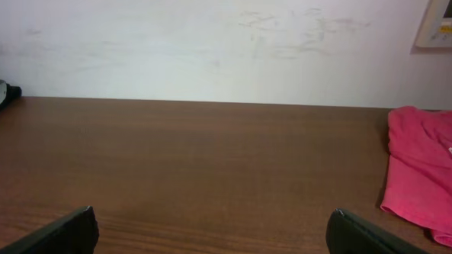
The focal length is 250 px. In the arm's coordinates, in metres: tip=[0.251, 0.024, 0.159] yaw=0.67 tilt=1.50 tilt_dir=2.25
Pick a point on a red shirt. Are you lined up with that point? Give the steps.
Red shirt: pixel (427, 169)
Where the gripper would land if lowered straight down: below the picture
Offset right in the picture ~ 0.322 m
Offset up in the picture ~ 0.235 m
Picture right, in the arm's axes = (cos(yaw), sin(yaw)) = (cos(0.67), sin(0.67)) = (0.784, 0.621)
Picture up, in the arm's axes = (-sin(yaw), cos(yaw)) = (-0.621, 0.784)
Move = offset right * picture right + offset up * picture up = 0.322 * (0.784, 0.621) + 0.235 * (-0.621, 0.784) = (0.107, 0.384) m
Target = tip + move = (0.251, 0.024) + (0.107, 0.384) = (0.358, 0.408) m
Distance to move = sqrt(0.107**2 + 0.384**2) = 0.399 m
Lined up (within 0.02 m)? 0.399 >= 0.02, so no
